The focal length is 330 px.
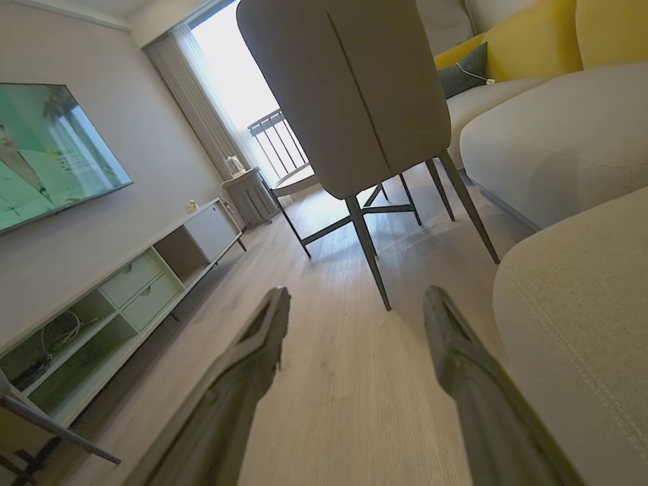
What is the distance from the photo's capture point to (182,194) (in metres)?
3.321

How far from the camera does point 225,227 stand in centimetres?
290.1

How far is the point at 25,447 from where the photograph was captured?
1.395 meters

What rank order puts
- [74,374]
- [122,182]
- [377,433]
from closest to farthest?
1. [377,433]
2. [74,374]
3. [122,182]

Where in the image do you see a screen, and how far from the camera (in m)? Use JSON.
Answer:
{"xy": [9, 148], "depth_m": 1.978}

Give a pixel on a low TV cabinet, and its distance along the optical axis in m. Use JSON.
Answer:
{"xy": [138, 291], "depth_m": 1.843}

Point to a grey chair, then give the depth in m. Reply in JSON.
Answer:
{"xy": [354, 95], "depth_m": 0.847}

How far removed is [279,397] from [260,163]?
342.6cm

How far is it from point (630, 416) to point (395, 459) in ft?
1.779

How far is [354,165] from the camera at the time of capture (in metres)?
0.959

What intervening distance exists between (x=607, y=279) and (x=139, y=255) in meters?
2.088

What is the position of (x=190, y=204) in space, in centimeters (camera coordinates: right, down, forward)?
(-113.9, -32.6, 295.4)

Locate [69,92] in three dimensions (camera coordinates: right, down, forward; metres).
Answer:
(-1.890, -1.127, 2.589)

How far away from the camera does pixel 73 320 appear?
5.667 ft

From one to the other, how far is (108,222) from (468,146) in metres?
2.369

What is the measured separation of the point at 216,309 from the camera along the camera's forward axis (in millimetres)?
2111

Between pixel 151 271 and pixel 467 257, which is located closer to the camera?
pixel 467 257

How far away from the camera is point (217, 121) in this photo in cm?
388.1

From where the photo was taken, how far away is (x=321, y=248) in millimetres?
2100

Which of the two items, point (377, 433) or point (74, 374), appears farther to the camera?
point (74, 374)
